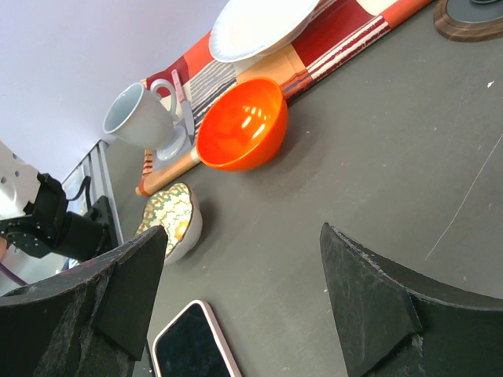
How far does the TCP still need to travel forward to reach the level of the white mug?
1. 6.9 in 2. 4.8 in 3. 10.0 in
3.
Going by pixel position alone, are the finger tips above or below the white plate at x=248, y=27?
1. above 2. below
2.
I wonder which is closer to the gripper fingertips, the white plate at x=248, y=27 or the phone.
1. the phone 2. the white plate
1.
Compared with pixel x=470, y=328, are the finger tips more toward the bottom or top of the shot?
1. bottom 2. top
2.
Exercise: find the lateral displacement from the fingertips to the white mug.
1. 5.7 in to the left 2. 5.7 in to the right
1.
